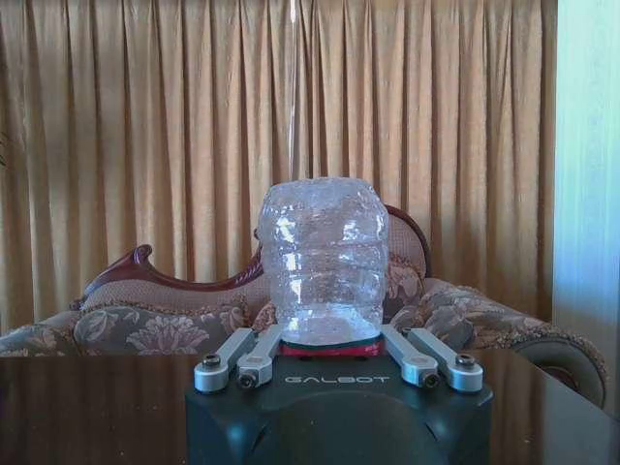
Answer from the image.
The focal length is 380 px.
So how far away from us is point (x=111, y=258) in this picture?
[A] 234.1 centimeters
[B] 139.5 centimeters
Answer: A
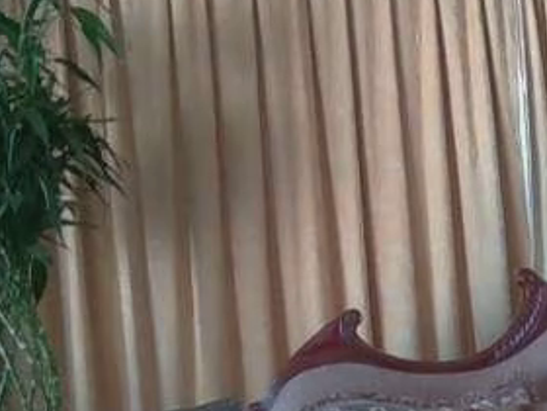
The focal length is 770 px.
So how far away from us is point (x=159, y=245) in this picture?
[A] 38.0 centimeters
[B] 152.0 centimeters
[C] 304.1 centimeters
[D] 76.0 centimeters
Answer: C
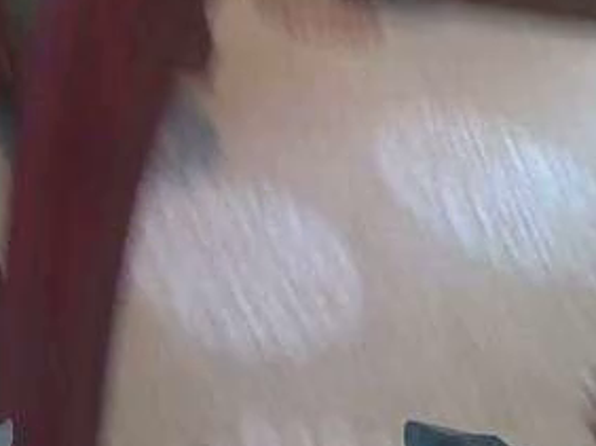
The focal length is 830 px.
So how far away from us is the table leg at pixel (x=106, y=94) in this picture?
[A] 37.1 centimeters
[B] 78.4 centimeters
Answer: A
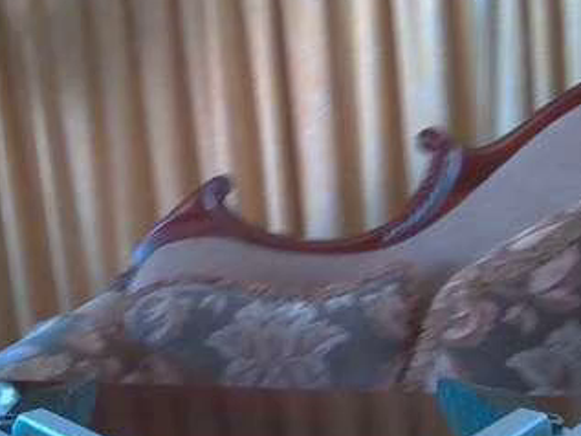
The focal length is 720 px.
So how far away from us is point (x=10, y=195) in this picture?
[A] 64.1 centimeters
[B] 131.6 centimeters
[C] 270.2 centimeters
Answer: C
